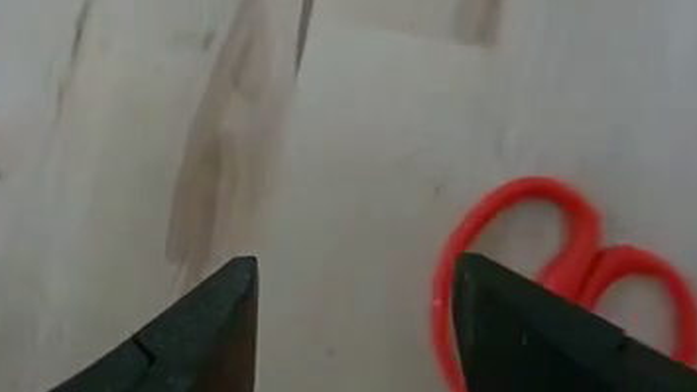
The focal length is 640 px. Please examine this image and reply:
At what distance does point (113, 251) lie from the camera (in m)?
0.147

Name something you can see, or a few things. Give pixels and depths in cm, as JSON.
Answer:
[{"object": "red scissors", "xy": [566, 272], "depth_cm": 14.2}]

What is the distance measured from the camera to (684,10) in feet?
0.478

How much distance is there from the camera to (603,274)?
0.142 meters

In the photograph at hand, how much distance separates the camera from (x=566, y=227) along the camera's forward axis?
0.144m

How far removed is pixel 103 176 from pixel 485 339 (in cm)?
9.9

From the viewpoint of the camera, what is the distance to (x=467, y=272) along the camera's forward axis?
101 millimetres

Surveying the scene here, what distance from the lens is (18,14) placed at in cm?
15.1

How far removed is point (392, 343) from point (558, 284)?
3.8 centimetres

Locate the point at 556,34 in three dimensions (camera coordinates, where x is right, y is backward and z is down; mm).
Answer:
(47, -146, -36)

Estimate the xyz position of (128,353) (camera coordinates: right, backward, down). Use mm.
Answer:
(-24, -69, 17)

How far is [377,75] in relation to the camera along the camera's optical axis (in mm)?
147

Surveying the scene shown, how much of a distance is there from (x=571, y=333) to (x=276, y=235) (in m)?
0.081

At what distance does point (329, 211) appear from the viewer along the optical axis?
14.6cm

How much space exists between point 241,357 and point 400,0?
0.094 meters
